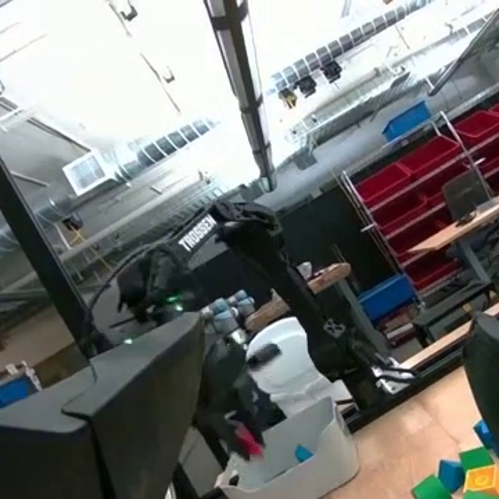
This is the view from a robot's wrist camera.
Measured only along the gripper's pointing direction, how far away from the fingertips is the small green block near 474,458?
267 mm.
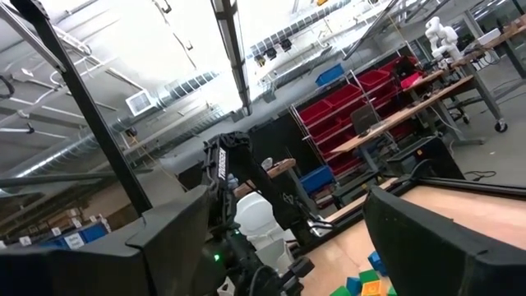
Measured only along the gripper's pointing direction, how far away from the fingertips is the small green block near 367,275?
264 mm.
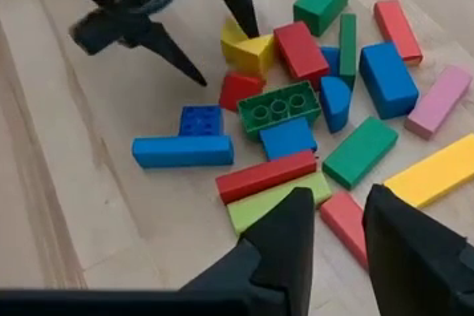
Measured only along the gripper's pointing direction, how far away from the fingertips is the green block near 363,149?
218 mm.
